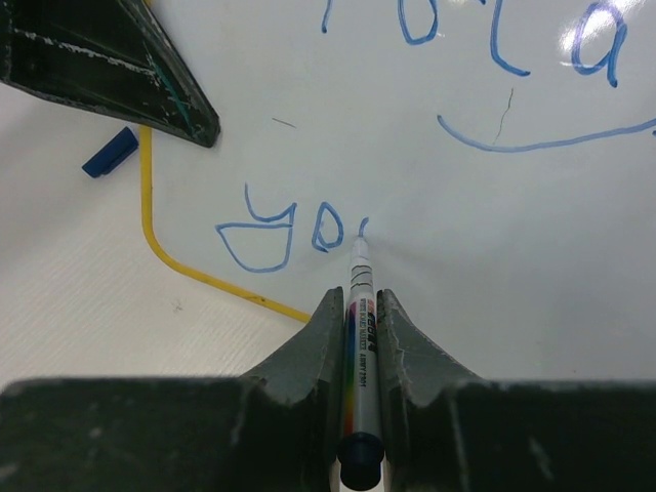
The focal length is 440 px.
<question>How much distance separates the camera from the surface at (563,353) (cm)? Just the number.</question>
<answer>21</answer>
<question>How much distance separates the camera from the surface at (653,195) (cm)? Just the number.</question>
<answer>17</answer>
<question>How much distance separates the camera from the surface at (420,278) (cm)? Just the number.</question>
<answer>22</answer>
<question>How much distance separates the camera from the surface at (511,445) (cm)? Just the number.</question>
<answer>3</answer>
<question>How much distance separates the camera from the surface at (214,134) (cm)? Just the number.</question>
<answer>21</answer>
<question>How much distance separates the camera from the surface at (211,220) (cm)? Just the number.</question>
<answer>25</answer>
